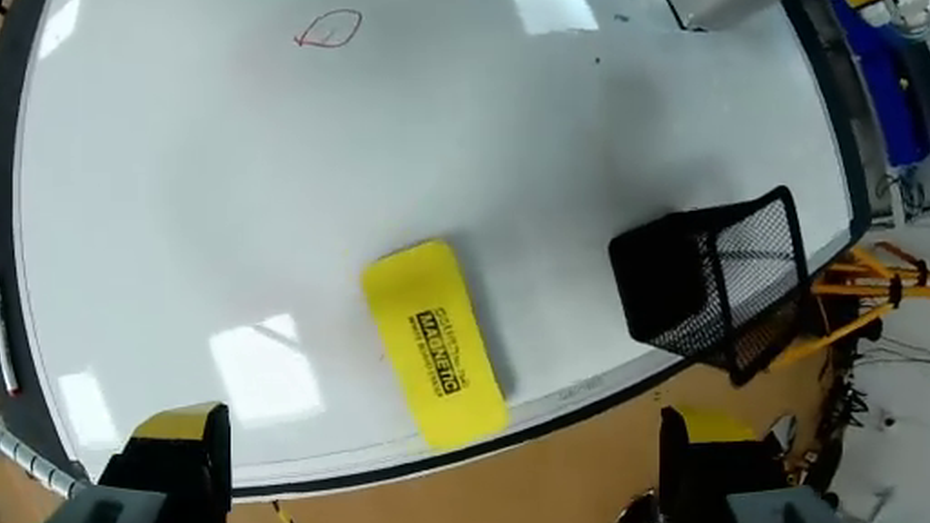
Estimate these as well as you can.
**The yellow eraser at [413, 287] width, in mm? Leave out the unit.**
47

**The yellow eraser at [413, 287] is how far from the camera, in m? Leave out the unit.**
0.188

